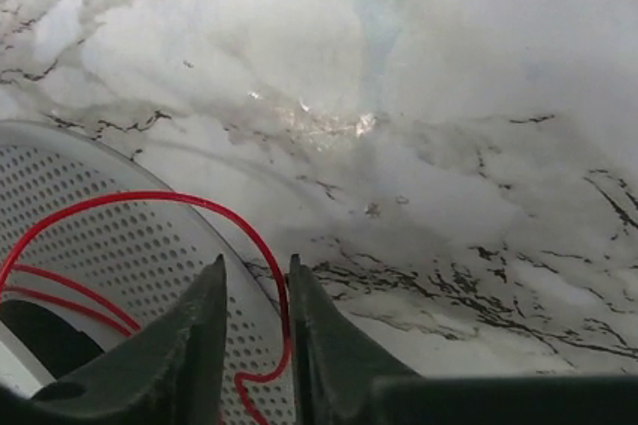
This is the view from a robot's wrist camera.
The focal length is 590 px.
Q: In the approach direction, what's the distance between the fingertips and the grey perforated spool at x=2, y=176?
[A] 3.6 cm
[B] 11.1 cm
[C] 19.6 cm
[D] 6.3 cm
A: [D] 6.3 cm
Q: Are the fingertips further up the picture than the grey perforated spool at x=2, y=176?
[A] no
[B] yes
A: [A] no
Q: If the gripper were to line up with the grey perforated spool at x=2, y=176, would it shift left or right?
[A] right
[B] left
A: [B] left
